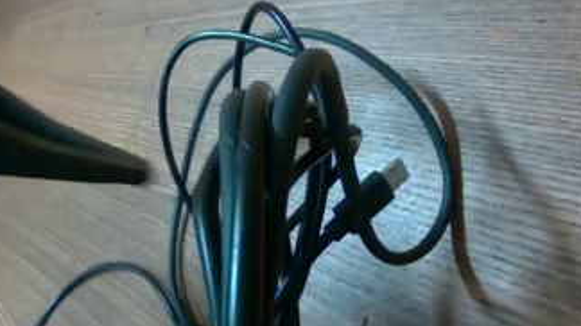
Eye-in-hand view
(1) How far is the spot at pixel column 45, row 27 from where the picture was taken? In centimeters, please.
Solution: 54.6 cm
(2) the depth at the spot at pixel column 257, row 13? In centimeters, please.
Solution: 30.7 cm
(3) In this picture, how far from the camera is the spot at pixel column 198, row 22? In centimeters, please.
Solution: 34.9 cm
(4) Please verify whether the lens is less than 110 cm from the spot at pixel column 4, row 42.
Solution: yep
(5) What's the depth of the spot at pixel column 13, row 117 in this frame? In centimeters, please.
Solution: 16.6 cm
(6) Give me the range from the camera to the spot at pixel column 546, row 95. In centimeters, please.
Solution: 18.8 cm
